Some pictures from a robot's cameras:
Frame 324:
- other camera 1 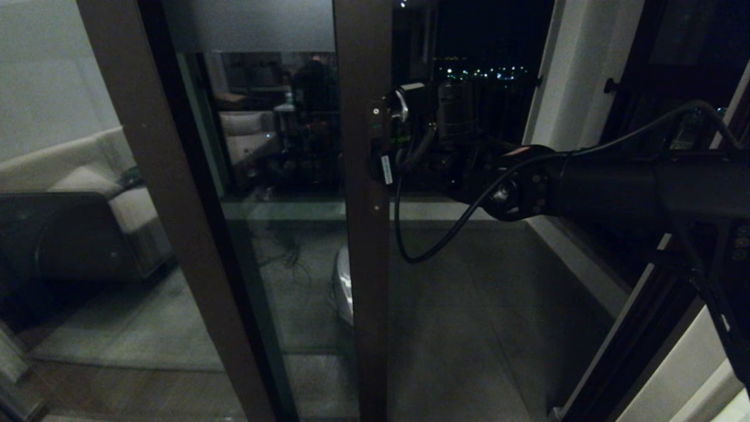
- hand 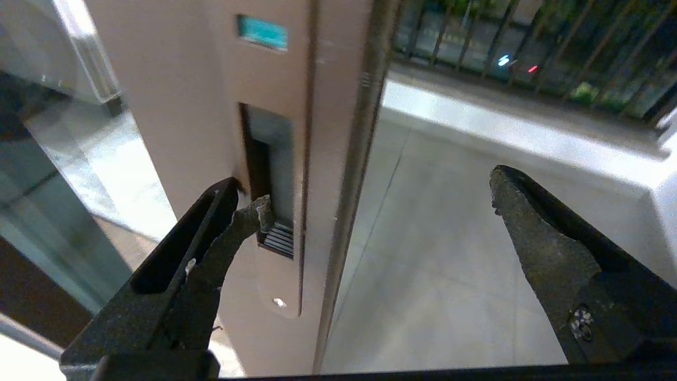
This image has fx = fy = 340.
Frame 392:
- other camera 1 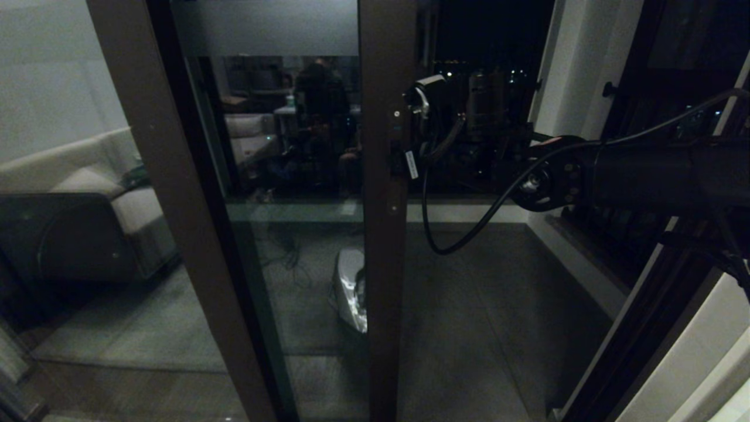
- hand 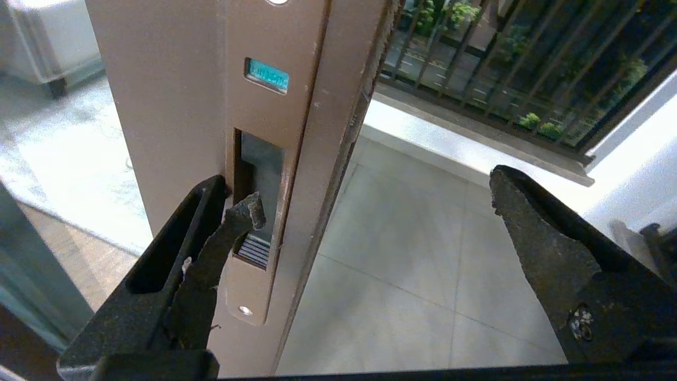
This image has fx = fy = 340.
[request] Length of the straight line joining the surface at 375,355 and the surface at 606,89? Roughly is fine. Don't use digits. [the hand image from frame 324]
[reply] One hundred fifty-nine centimetres
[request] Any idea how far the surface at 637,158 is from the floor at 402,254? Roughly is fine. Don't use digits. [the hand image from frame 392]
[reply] One hundred six centimetres
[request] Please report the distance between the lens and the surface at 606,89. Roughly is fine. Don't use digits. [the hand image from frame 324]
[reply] One hundred fifty-six centimetres
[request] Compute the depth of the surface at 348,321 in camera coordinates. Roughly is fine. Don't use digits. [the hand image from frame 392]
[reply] One hundred seventeen centimetres
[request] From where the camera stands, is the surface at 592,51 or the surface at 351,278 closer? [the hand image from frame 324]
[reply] The surface at 351,278
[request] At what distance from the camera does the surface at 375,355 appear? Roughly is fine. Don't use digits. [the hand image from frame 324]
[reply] One hundred seven centimetres
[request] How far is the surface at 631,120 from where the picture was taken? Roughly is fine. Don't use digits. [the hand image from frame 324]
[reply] One hundred sixty-two centimetres
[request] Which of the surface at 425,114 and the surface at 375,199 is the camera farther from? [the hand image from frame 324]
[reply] The surface at 425,114
